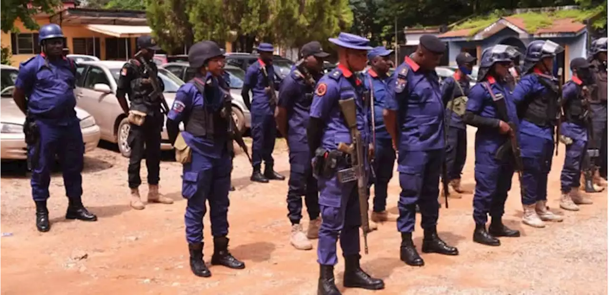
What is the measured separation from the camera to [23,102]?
23.3ft

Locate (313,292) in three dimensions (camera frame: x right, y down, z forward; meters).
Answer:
(0.07, 1.09, 5.26)

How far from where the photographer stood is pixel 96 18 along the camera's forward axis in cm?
3039

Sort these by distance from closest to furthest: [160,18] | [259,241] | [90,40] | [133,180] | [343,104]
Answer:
[343,104] → [259,241] → [133,180] → [160,18] → [90,40]

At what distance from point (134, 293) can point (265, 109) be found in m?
4.60

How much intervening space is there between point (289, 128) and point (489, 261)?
2.16 meters

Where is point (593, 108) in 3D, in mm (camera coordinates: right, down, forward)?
(3642, -489, 8820)

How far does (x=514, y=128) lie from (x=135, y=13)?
28.8 m

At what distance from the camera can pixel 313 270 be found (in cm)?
583

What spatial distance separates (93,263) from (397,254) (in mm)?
2675

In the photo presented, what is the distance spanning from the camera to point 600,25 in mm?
24031

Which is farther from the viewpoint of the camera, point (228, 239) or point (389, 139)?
point (389, 139)

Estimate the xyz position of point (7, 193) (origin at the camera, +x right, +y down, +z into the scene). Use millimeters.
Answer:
(-3767, 582, 8859)

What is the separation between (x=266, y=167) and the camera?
10.1 metres

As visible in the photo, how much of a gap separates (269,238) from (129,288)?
184cm

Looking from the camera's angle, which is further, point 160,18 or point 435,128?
point 160,18

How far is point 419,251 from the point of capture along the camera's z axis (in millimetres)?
6344

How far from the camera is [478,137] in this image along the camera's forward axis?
21.5 feet

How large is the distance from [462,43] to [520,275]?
23584mm

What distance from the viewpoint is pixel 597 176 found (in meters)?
9.53

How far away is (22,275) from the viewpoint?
5.78 m

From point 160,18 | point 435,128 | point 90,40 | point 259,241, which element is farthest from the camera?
point 90,40

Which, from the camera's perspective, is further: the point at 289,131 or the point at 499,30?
the point at 499,30
